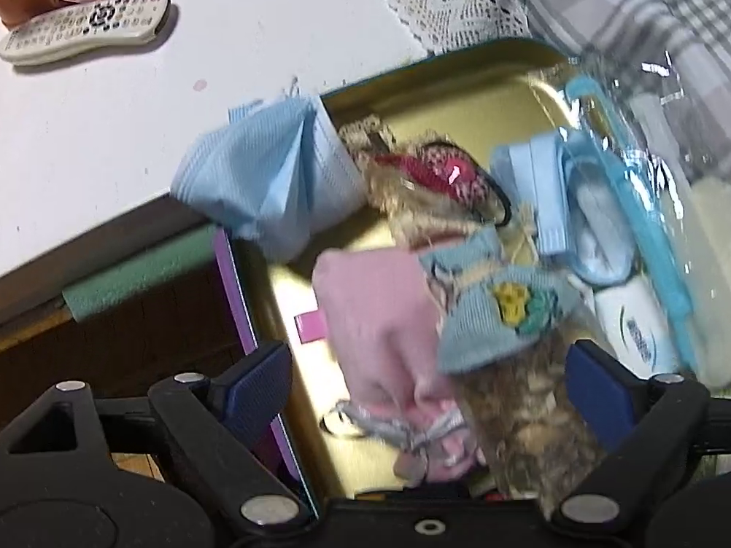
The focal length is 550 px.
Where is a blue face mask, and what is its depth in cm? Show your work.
Pixel: (271, 186)
Endpoints: (215, 221), (335, 128)
Size in pixels = sqrt((335 - 215)**2 + (221 - 128)**2) = 152 px
Physical size ~ 6.9 cm
Distance from the camera = focal length * physical size / size in pixels = 550 * 6.9 / 152 = 25.0 cm
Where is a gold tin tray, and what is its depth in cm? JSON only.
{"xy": [450, 62], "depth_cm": 29.1}
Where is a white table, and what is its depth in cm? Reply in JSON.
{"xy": [136, 127], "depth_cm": 32.9}
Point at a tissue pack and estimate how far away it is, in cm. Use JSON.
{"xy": [636, 331], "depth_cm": 22.8}
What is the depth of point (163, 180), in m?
0.311
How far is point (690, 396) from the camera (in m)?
0.090
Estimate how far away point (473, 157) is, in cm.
29.3
